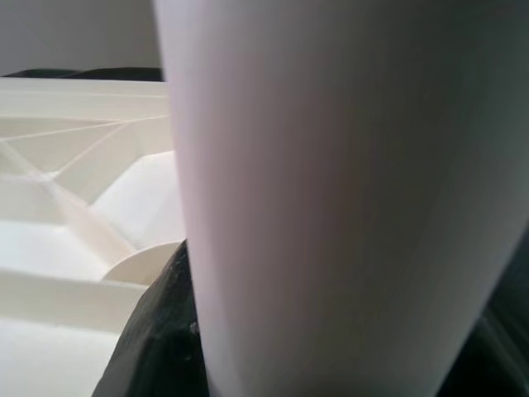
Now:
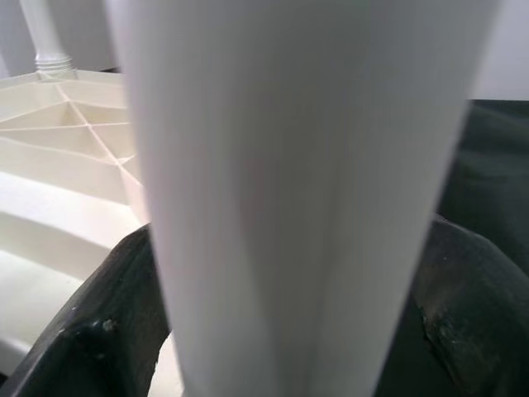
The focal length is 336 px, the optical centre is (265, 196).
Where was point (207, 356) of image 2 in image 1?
out of view
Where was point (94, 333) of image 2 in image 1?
on the gripper
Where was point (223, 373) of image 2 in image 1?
out of view
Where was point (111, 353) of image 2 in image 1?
on the gripper
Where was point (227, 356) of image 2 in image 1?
out of view
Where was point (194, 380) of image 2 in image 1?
out of view
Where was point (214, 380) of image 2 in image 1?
out of view
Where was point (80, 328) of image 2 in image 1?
on the gripper
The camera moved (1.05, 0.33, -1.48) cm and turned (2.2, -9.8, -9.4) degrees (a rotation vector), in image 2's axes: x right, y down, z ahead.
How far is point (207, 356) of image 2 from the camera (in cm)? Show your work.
Match in image 1: out of view, so can't triangulate
Depth by eye ≈ 6.4 cm
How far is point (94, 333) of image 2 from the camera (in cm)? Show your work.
Match in image 1: it moves with the camera, so can't triangulate
Depth by eye ≈ 5.5 cm
